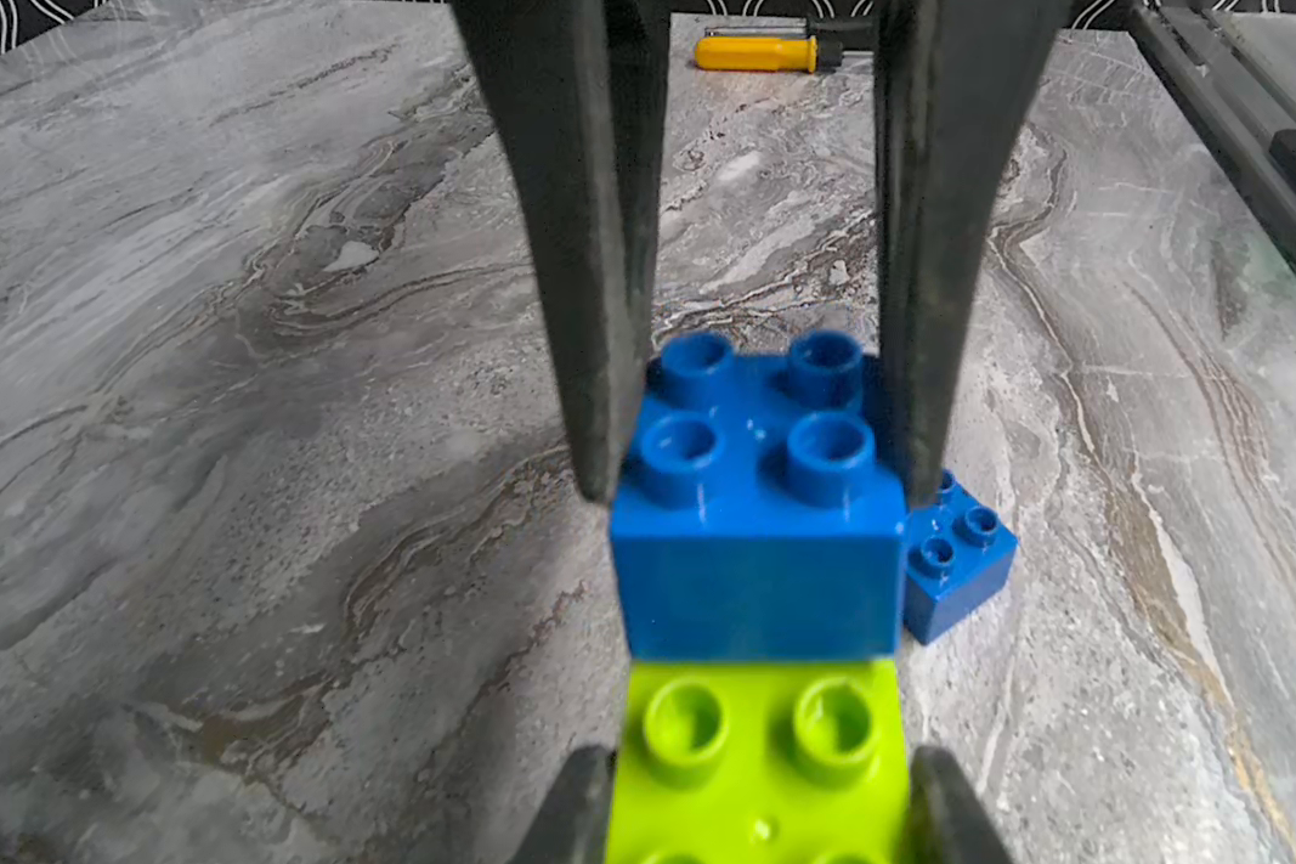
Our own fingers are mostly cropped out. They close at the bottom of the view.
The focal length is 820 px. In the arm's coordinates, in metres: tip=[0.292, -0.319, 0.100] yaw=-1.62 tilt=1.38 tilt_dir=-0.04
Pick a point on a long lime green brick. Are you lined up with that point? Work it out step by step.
Long lime green brick: at (758, 860)
Spot straight below the gripper: (771, 798)
Error right in the image ~ -0.001 m
Error up in the image ~ -0.012 m
Image right, in the arm's axes = (cos(yaw), sin(yaw)) = (cos(-1.62), sin(-1.62)) = (-0.049, -0.999)
Image up, in the arm's axes = (-sin(yaw), cos(yaw)) = (0.999, -0.049)
Move = error right * image right + error up * image up = -0.001 * (-0.049, -0.999) + (-0.012) * (0.999, -0.049) = (-0.012, 0.002) m
Goal = tip + move = (0.292, -0.319) + (-0.012, 0.002) = (0.280, -0.317) m
Distance to move = sqrt((-0.012)**2 + 0.002**2) = 0.012 m
Lined up (within 0.02 m)? 0.012 < 0.02, so yes
